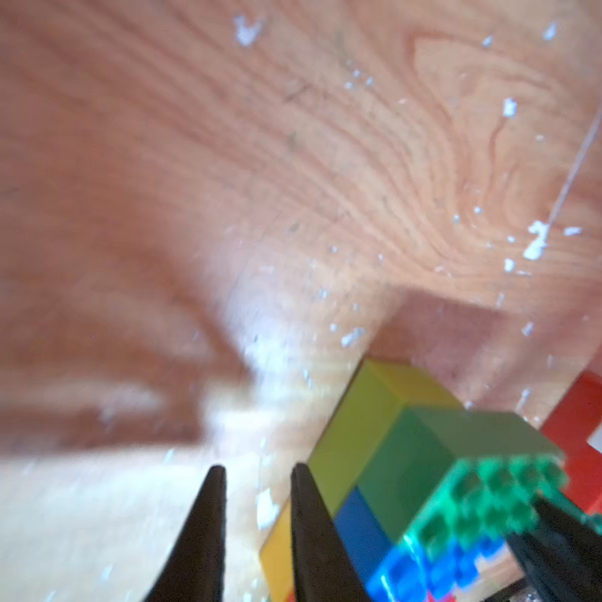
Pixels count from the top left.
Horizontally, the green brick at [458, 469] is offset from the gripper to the right.
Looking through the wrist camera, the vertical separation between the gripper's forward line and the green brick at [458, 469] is 1.2 centimeters up.
